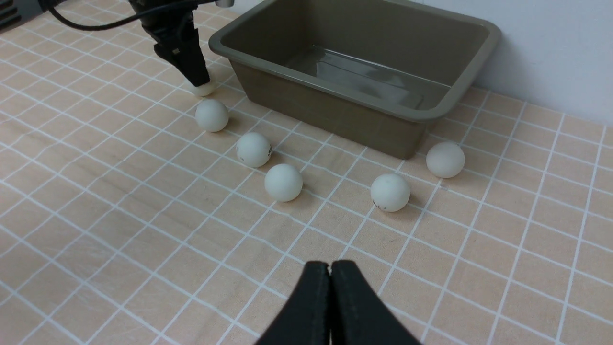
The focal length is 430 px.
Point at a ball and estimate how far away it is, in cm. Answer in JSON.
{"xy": [446, 159], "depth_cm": 46.2}
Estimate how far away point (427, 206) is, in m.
0.456
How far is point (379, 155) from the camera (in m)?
0.512
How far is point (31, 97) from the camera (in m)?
0.613
